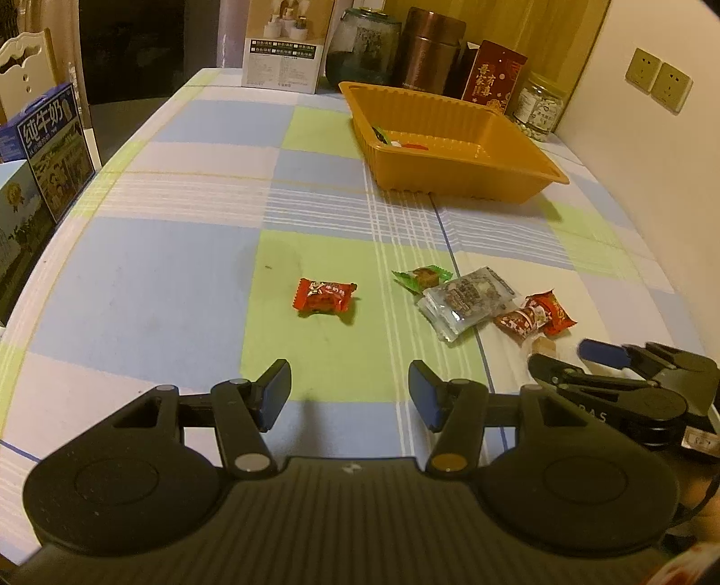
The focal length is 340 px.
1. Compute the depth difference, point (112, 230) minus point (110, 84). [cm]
-33.1 centimetres
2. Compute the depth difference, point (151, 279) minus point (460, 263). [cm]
-8.3 centimetres
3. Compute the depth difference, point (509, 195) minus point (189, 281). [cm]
15.1 centimetres
